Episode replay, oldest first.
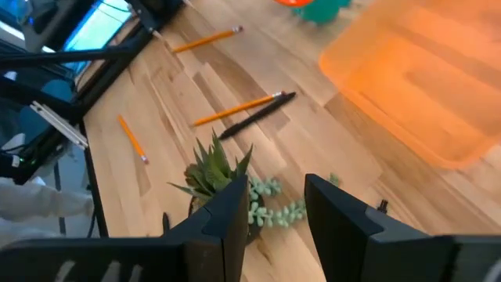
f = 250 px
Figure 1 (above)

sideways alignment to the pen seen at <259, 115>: Left: 0.6 cm.
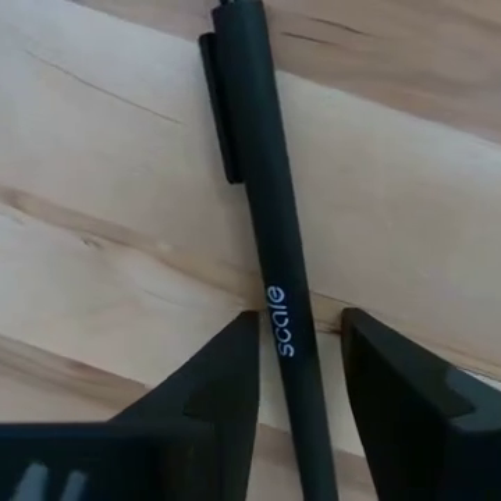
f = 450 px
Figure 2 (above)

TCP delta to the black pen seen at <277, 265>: Left: 0.8 cm, up: 1.8 cm and back: 0.3 cm.
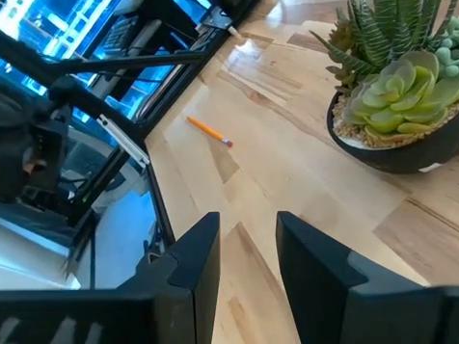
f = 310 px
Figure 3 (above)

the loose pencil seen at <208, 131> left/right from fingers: Left: 3.2 cm.
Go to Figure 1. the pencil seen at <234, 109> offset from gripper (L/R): Left: 4.6 cm.
